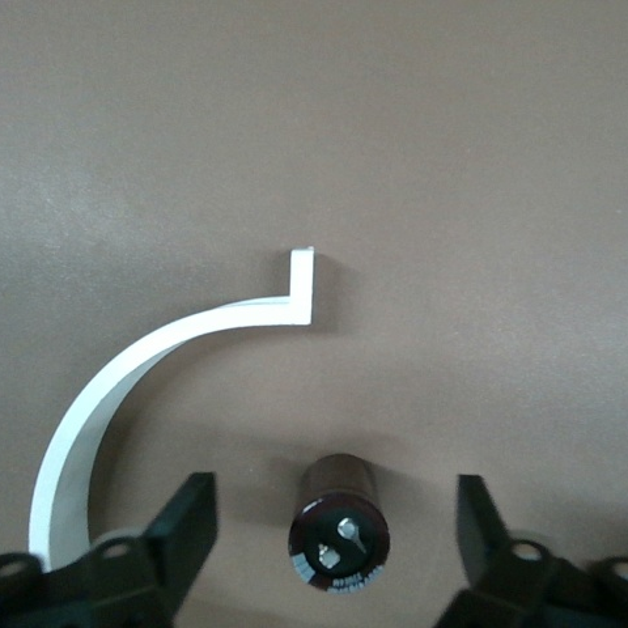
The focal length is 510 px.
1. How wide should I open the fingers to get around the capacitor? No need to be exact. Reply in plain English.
About 0.03 m.
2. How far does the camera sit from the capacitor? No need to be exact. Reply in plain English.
I'd estimate 0.15 m.
